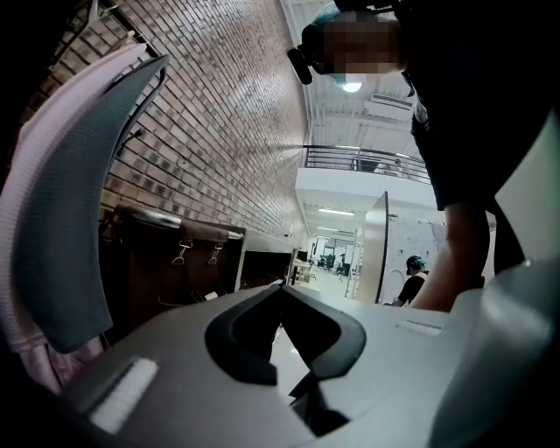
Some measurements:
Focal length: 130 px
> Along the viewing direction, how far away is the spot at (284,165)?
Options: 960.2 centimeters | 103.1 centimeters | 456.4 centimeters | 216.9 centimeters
216.9 centimeters
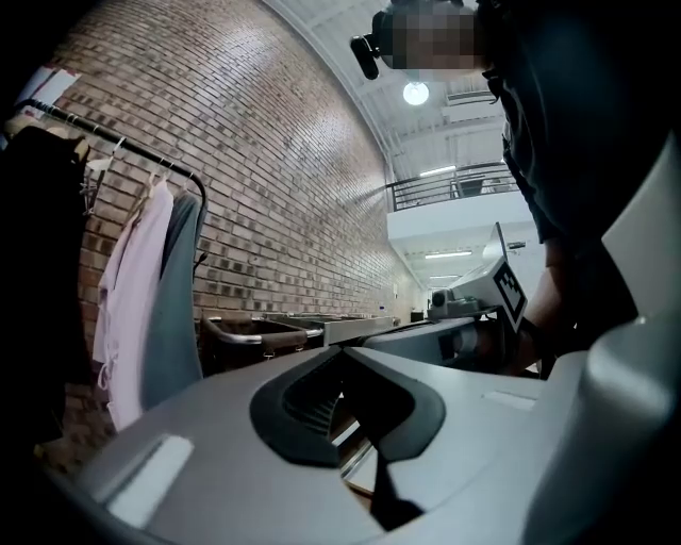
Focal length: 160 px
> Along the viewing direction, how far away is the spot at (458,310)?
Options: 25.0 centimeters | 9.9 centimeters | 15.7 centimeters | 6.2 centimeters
15.7 centimeters
